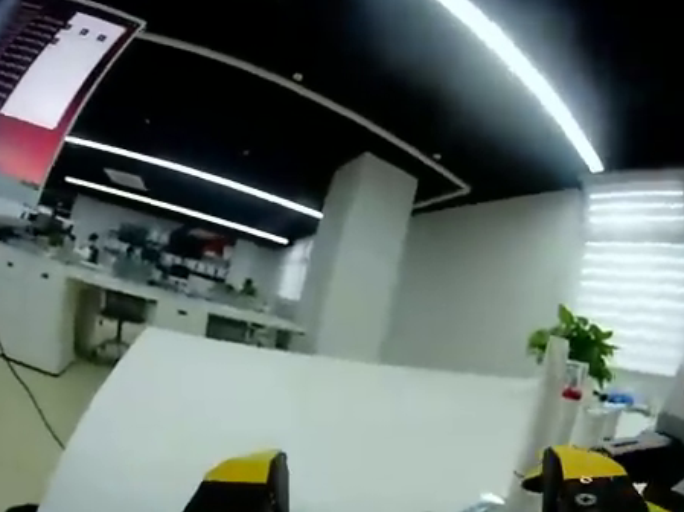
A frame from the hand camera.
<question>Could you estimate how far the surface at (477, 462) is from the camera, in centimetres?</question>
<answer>Roughly 33.7 centimetres.</answer>
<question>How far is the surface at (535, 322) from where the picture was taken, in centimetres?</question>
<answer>Roughly 236.6 centimetres.</answer>
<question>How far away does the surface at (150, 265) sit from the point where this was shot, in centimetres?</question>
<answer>Roughly 457.5 centimetres.</answer>
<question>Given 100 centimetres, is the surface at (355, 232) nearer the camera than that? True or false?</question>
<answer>False.</answer>
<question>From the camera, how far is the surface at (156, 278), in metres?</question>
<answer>Roughly 4.549 metres.</answer>
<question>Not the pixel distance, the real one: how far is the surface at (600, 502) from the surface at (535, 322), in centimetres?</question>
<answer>Roughly 285.0 centimetres.</answer>
